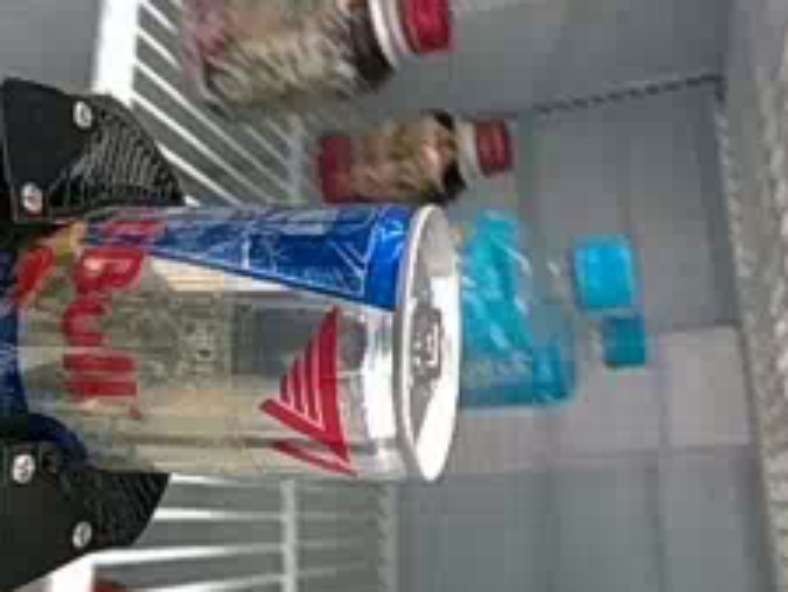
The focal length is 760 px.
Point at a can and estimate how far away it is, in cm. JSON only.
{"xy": [222, 341], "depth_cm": 13.0}
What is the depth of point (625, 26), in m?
0.517
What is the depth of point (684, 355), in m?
0.552
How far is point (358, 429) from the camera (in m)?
0.129
